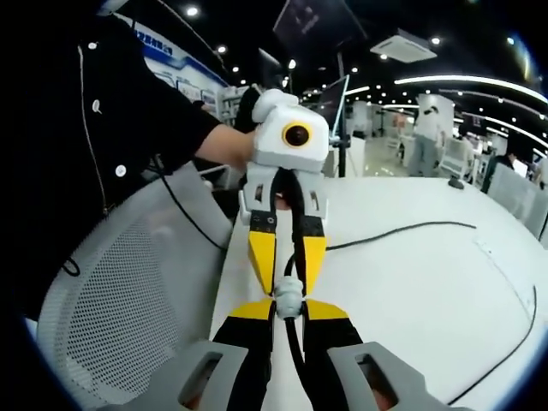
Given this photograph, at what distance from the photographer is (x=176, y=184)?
0.920 feet

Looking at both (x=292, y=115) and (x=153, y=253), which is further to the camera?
(x=153, y=253)

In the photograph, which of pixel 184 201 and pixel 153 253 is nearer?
pixel 153 253

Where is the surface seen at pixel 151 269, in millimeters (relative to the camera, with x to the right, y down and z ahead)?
(-162, 71, 175)

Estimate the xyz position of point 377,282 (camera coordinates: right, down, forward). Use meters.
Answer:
(0.145, 0.107, 0.230)

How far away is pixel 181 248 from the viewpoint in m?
0.24

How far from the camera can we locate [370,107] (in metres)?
4.24

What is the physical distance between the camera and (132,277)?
14.5 centimetres

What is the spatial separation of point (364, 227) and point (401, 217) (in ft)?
0.40

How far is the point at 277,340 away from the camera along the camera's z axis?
0.17m

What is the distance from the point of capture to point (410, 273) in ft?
0.76

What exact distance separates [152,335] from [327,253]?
0.950 feet

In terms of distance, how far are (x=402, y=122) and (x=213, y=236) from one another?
5239 mm

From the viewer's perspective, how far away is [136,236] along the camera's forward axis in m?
0.17

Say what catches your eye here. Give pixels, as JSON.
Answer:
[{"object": "cable", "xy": [296, 342]}]

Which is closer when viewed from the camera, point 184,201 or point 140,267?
point 140,267

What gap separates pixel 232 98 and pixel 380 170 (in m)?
3.20

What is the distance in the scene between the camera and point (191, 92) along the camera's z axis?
2077 millimetres
